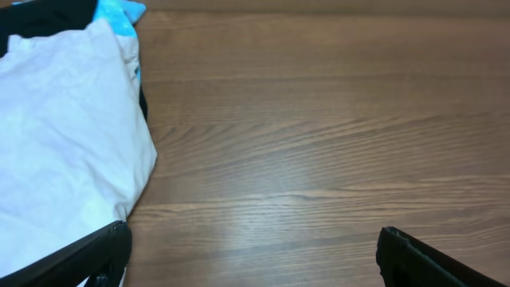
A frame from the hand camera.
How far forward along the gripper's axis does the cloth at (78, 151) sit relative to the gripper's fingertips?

about 212 millimeters

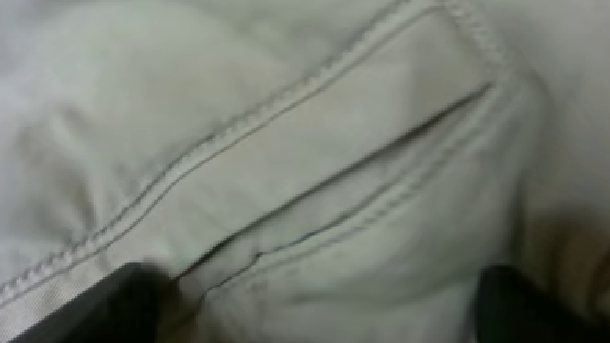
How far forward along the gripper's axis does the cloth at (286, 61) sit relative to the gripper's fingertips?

about 28 millimeters

